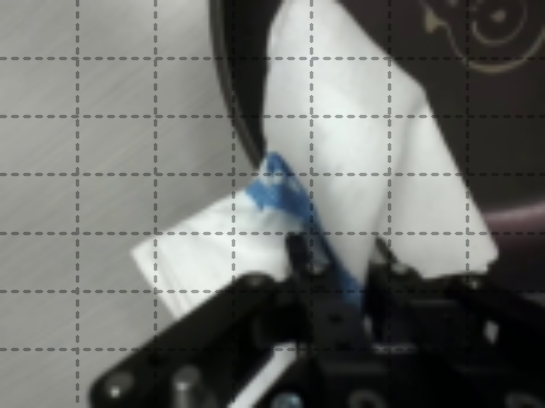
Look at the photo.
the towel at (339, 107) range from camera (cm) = 15.6
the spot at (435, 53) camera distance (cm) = 25.0
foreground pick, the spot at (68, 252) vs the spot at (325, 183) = spot at (325, 183)
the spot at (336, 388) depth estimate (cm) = 7.6
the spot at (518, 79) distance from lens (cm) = 25.2
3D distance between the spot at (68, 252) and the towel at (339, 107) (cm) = 24.0
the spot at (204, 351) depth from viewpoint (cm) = 9.4
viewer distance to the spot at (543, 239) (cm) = 25.9
